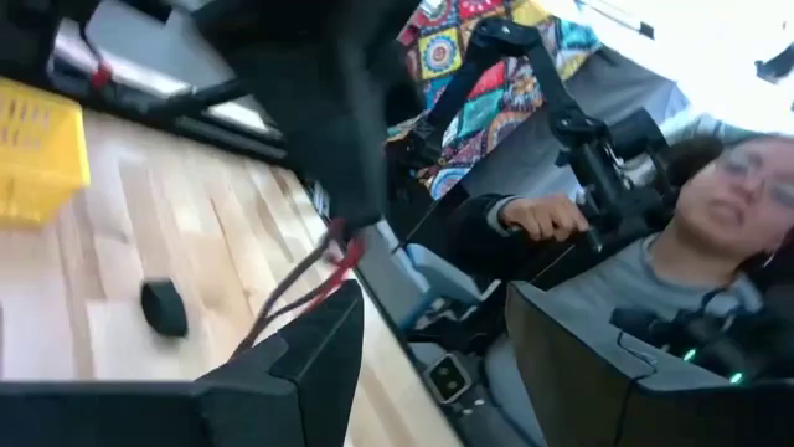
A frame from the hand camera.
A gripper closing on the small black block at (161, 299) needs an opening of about 3.0 cm.
